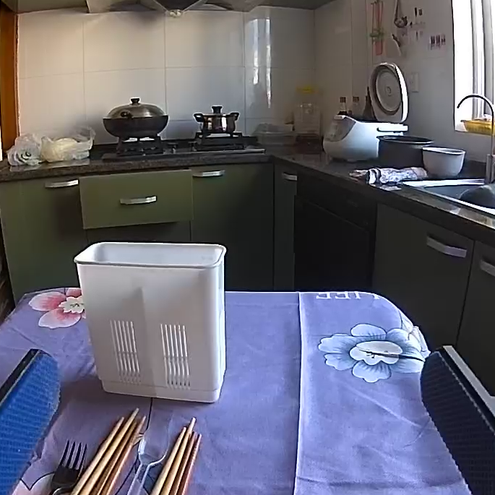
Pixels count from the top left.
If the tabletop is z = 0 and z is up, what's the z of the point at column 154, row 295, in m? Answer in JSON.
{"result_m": 0.126}
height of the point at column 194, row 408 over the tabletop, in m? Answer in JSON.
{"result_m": 0.000}
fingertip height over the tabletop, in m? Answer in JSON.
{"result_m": 0.221}
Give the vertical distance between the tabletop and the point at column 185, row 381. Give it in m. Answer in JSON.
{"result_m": 0.029}
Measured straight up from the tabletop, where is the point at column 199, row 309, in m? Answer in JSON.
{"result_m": 0.114}
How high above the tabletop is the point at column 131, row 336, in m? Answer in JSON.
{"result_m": 0.079}
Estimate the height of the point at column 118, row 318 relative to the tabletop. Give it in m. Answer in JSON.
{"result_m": 0.098}
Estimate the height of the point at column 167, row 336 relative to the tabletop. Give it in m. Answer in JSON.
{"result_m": 0.082}
